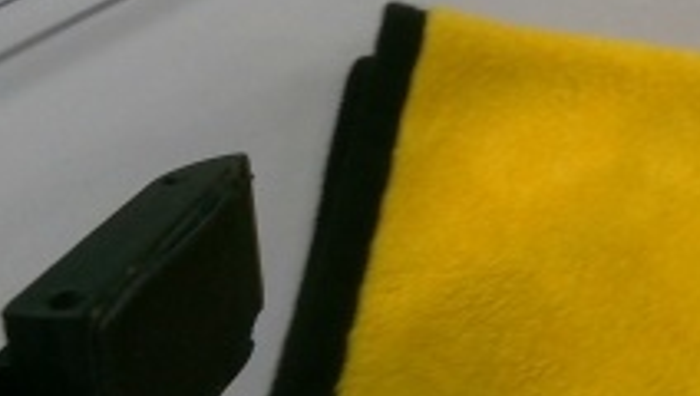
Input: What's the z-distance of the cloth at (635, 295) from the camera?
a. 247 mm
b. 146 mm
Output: b
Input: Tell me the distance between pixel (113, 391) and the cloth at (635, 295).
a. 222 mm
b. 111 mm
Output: b
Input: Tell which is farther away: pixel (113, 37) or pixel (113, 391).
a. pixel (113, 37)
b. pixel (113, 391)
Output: a
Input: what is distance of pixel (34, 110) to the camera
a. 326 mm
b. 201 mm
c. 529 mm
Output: b
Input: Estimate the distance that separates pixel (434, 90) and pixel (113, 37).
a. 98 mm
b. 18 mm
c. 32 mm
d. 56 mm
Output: a
